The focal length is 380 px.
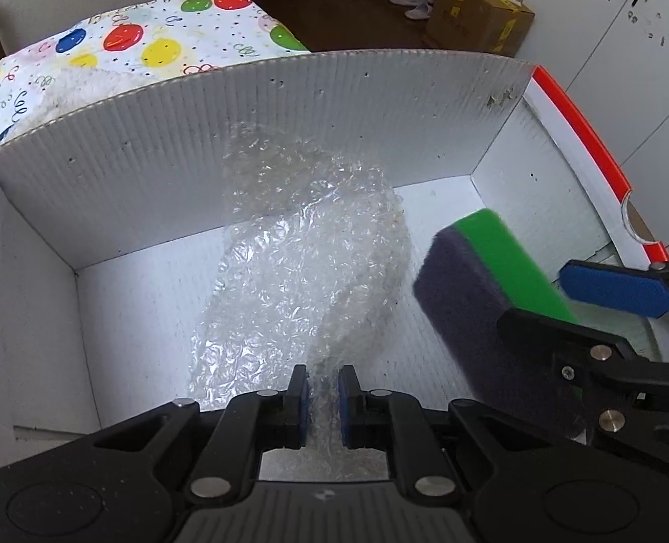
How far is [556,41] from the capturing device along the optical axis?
1191 millimetres

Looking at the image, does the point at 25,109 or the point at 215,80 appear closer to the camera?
the point at 215,80

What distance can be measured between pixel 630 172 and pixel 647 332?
1551 mm

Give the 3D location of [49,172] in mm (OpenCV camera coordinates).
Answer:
(-118, -42, 123)

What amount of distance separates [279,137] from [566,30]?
165.1 centimetres

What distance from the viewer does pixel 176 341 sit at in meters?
0.179

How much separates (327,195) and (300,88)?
0.059 m

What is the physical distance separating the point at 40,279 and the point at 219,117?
111mm

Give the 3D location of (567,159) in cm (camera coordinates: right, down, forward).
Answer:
(12.2, -5.9, 16.8)

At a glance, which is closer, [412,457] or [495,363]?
[412,457]

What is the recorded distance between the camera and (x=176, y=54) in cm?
27.9

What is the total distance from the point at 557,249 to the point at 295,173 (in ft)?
0.492

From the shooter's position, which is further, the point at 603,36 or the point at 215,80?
the point at 603,36

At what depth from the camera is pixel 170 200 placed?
6.81 inches

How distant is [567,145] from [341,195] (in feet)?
0.405

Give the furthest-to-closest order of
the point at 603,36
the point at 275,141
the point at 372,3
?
1. the point at 372,3
2. the point at 603,36
3. the point at 275,141

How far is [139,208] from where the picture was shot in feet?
0.552

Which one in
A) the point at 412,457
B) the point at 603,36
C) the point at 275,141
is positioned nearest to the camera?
the point at 412,457

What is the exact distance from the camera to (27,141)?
0.106 metres

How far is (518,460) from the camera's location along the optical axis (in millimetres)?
61

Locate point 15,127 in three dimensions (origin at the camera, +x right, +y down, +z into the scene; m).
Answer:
(-0.268, -0.126, 0.223)

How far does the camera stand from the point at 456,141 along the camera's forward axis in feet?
0.701

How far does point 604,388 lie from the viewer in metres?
0.089
